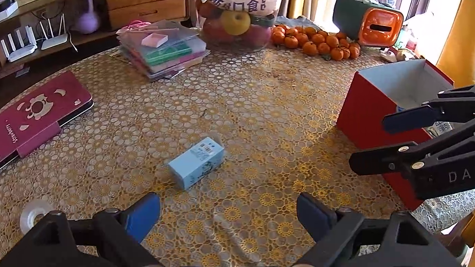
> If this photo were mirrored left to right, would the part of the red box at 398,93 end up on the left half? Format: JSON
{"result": "yes"}
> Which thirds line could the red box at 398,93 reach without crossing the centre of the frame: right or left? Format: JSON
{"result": "right"}
